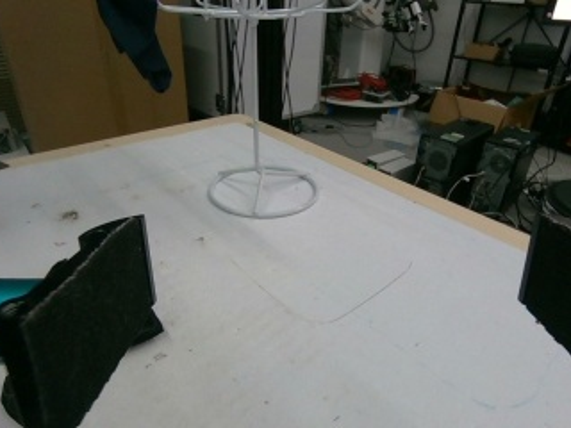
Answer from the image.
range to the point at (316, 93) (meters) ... 2.60
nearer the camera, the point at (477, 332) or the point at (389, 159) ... point at (477, 332)
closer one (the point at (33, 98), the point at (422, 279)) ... point at (422, 279)
